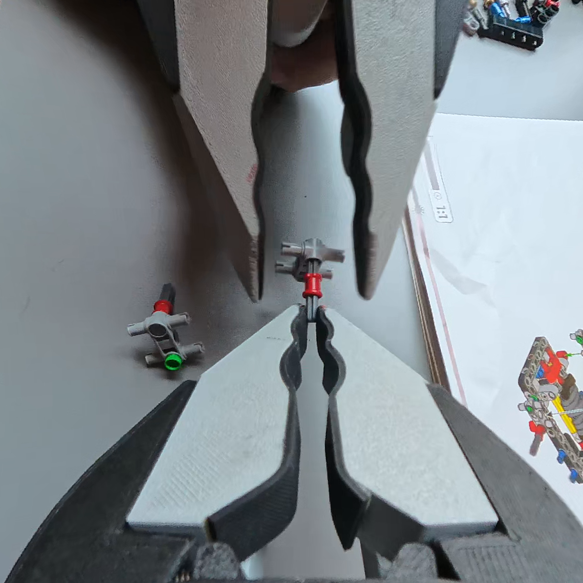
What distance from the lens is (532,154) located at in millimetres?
240

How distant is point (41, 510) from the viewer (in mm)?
141

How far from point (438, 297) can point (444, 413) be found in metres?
0.118

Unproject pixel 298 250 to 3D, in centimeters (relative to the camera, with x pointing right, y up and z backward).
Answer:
(0.4, 1.3, -14.7)

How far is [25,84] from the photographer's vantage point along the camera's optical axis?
207mm

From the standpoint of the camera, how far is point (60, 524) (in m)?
0.061

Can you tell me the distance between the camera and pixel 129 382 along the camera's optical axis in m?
0.162

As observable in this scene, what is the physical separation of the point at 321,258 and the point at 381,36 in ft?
0.220

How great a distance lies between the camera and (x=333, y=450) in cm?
7.4

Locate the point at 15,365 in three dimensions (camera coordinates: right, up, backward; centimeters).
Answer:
(-11.1, -3.2, -15.9)

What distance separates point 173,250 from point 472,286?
150 millimetres

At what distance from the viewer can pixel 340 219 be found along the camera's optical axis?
20.6 centimetres

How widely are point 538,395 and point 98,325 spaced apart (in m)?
0.208

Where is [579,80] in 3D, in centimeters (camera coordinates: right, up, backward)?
(19.5, 13.7, -27.0)

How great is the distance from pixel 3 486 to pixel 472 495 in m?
0.167

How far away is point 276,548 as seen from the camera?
0.145 m

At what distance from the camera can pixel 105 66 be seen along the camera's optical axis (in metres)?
0.218

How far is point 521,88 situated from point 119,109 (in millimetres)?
240
